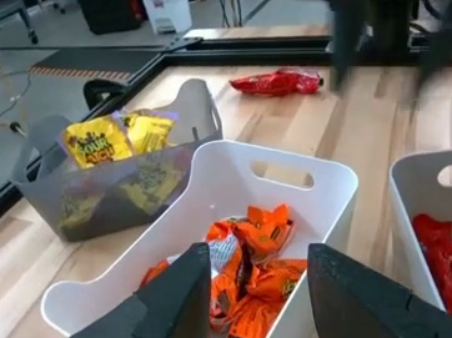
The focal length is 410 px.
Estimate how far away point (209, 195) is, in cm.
35.7
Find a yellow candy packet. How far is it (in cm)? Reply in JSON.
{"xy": [96, 144], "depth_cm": 40.8}
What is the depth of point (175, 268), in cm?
8.8
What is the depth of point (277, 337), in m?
0.207
